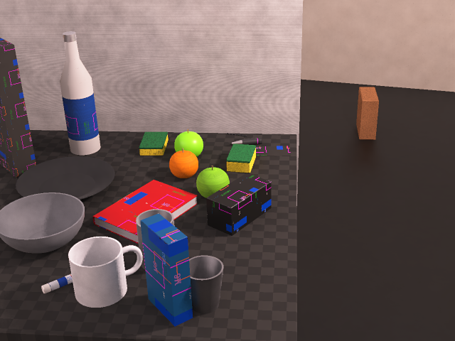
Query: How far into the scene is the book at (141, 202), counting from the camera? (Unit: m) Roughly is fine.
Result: 1.4
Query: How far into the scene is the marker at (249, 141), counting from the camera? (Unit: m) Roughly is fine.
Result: 1.6
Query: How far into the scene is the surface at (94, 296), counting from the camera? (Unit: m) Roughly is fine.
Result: 1.1
